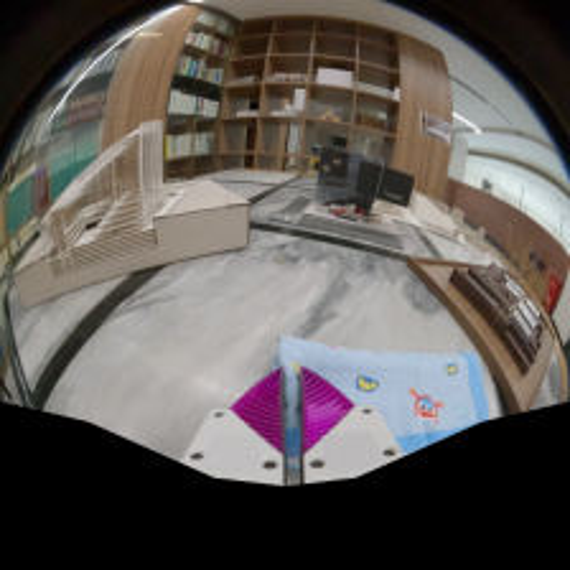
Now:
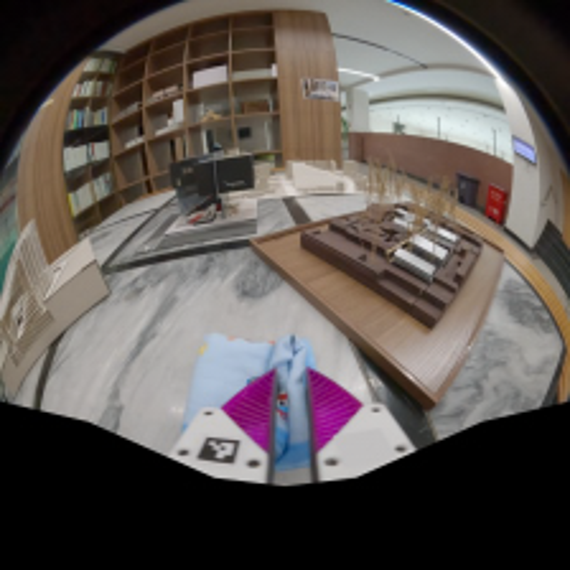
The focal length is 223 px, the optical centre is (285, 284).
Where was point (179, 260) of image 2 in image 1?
[333, 246]
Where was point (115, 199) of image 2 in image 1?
[213, 161]
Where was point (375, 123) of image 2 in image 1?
[468, 175]
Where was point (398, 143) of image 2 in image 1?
[484, 202]
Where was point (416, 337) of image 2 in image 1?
[517, 378]
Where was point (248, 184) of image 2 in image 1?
[403, 201]
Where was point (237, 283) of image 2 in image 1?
[407, 293]
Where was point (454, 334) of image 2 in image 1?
[530, 383]
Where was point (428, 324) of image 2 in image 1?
[523, 372]
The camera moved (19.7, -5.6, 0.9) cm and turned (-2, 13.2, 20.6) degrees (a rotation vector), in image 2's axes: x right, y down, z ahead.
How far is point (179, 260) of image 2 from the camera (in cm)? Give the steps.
Match in image 1: (333, 246)
Lens distortion: too large to triangulate
Depth ≈ 45.5 cm
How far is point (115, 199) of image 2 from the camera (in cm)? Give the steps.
Match in image 1: (213, 161)
Lens distortion: too large to triangulate
Depth ≈ 211.9 cm
